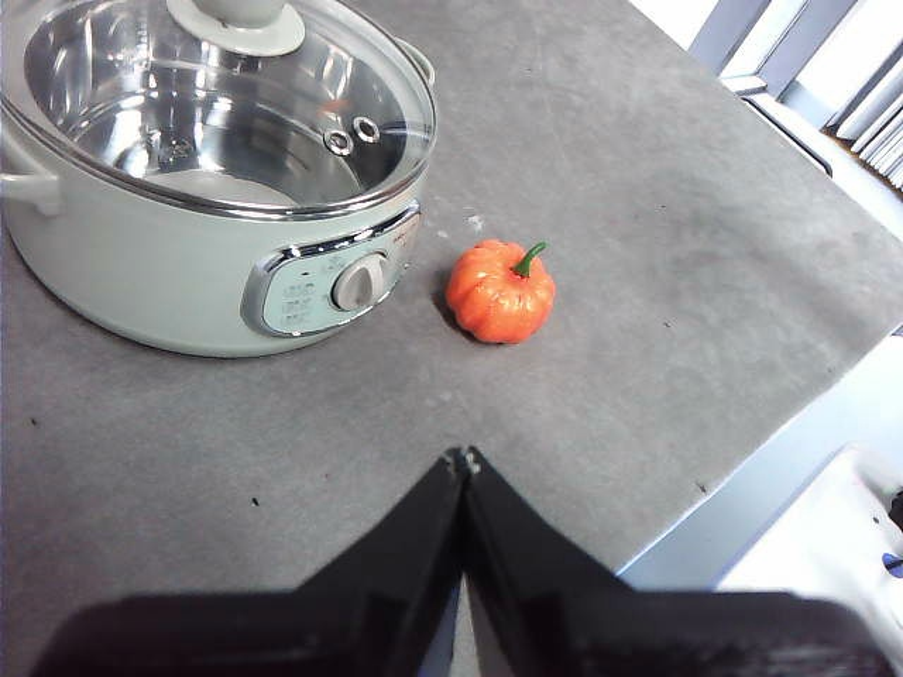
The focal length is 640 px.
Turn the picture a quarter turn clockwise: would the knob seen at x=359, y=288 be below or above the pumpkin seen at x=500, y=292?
above
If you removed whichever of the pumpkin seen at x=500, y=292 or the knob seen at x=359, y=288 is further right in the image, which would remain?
the knob
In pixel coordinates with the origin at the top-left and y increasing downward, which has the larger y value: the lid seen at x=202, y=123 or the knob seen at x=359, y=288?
the knob
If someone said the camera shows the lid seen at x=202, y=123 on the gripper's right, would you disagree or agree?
disagree
